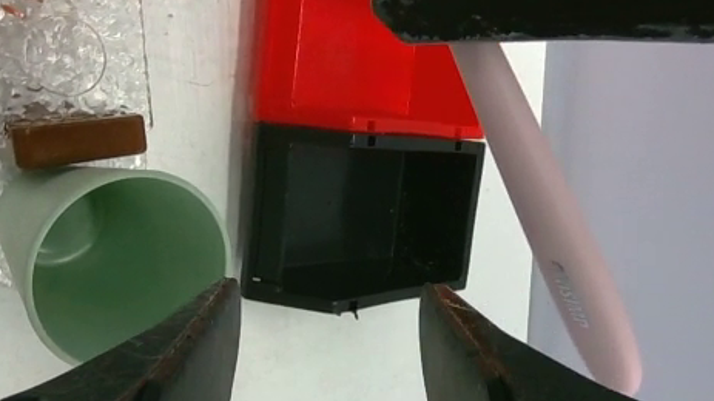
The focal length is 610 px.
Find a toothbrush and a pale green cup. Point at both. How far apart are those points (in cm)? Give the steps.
Toothbrush: pixel (566, 253), depth ≈ 13.2 cm
Pale green cup: pixel (111, 249), depth ≈ 34.7 cm
Difference across the image ≈ 18.0 cm
Depth difference = 34.7 − 13.2 = 21.5 cm
Straight-line distance = √(difference across the image² + depth difference²) = √(18.0² + 21.5²) = 28.0 cm
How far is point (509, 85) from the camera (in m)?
0.125
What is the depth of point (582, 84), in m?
0.661
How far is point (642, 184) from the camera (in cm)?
63.1
